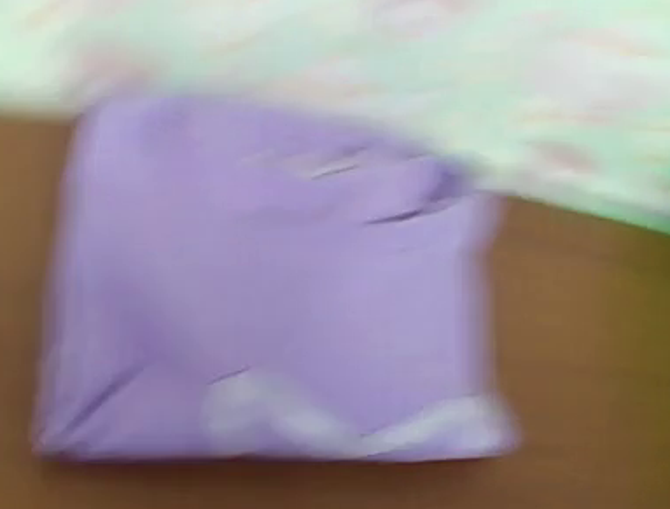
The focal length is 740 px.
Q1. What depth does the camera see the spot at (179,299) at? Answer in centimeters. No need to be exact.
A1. approximately 31 cm

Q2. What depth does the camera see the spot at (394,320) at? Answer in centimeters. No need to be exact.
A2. approximately 34 cm

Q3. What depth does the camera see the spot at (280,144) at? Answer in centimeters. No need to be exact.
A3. approximately 38 cm

